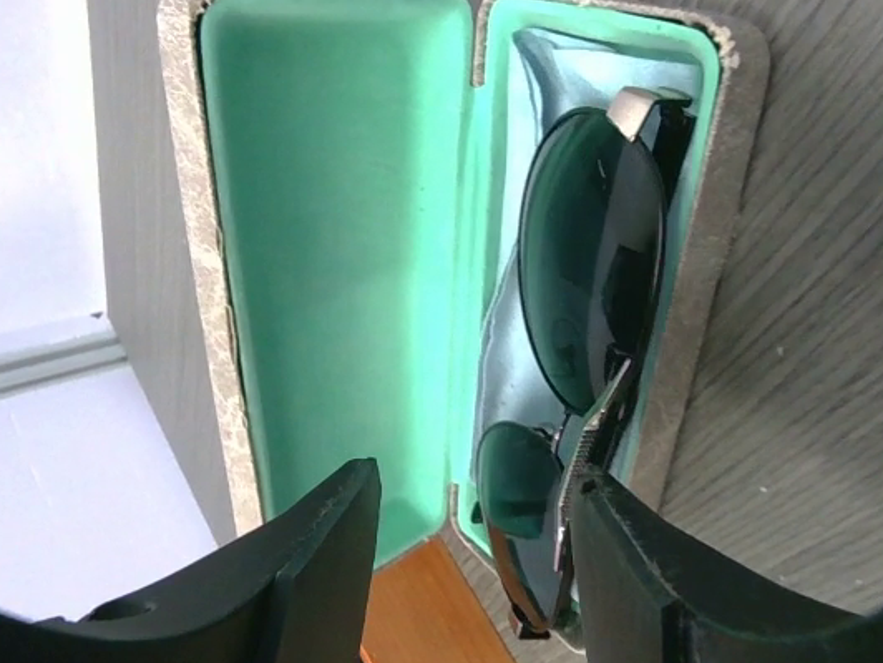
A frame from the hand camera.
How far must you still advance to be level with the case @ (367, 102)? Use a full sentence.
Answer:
In the gripper's forward direction, the gap from the tips to the case @ (367, 102) measures 0.060 m.
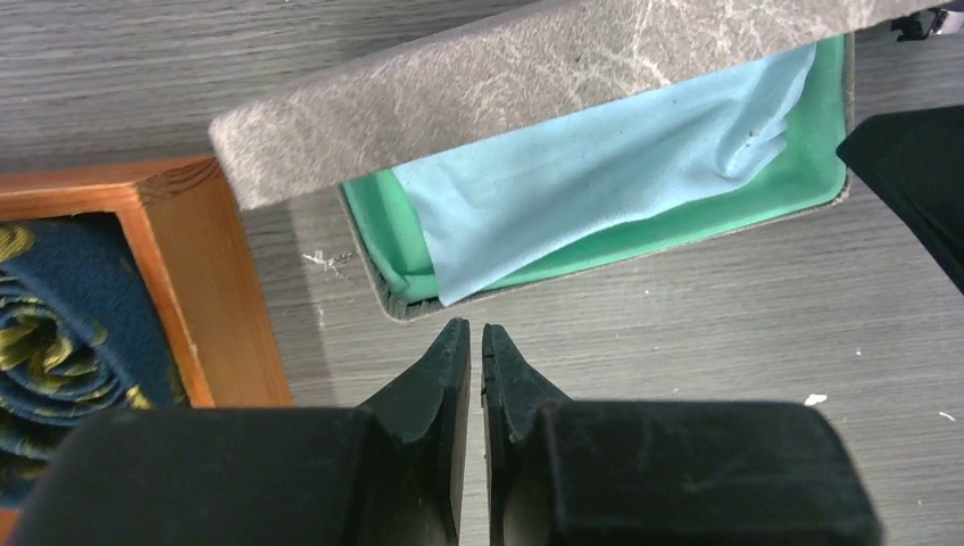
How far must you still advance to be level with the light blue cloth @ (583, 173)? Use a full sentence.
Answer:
In the gripper's forward direction, the gap from the tips to the light blue cloth @ (583, 173) measures 0.047 m.
